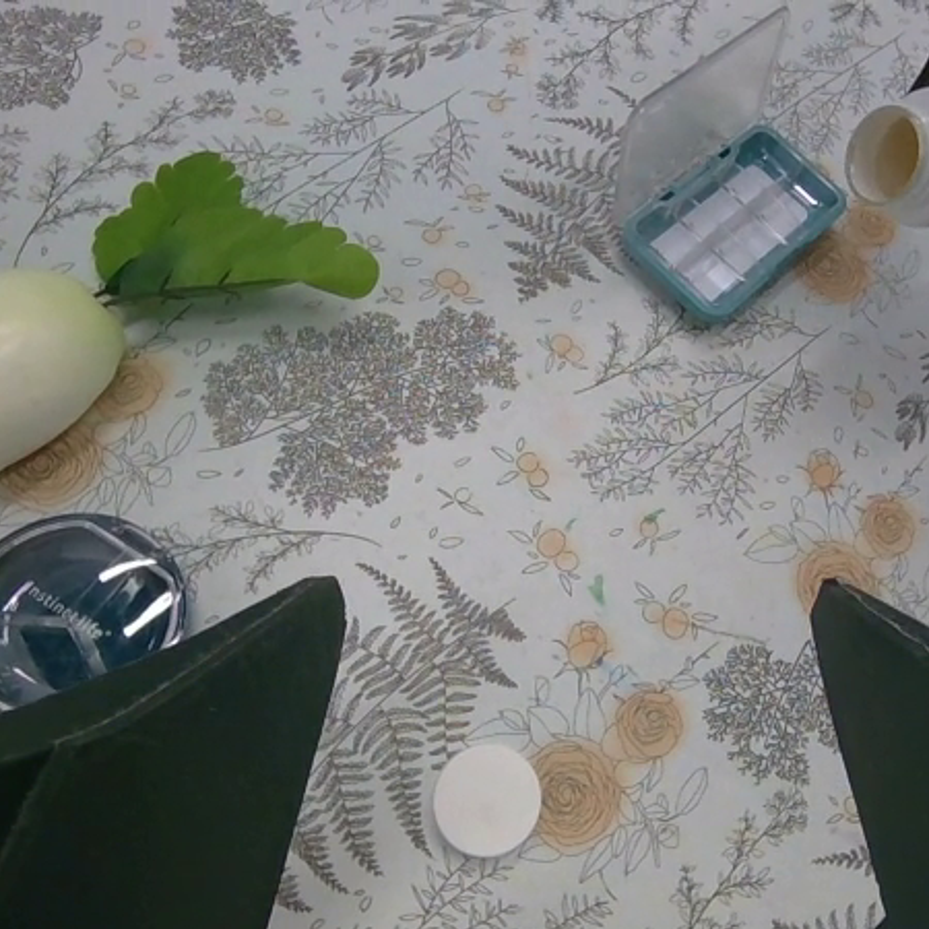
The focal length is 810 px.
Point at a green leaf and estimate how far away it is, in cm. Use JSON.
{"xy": [201, 180], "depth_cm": 35.2}
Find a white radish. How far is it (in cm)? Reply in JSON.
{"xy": [31, 345], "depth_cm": 27.6}
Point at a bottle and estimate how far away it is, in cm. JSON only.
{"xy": [925, 155], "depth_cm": 28.6}
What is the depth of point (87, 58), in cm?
36.9
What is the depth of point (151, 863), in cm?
8.5
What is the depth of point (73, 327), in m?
0.286
